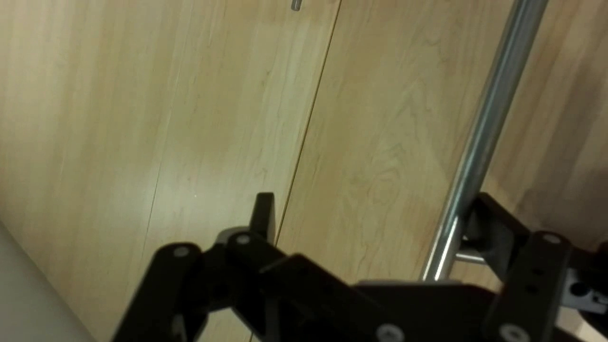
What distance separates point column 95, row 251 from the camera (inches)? That's 31.8 in.
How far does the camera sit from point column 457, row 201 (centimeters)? It's about 15.9 cm away.
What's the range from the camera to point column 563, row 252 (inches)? Approximately 4.2 in.
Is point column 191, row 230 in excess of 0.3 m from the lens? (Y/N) Y
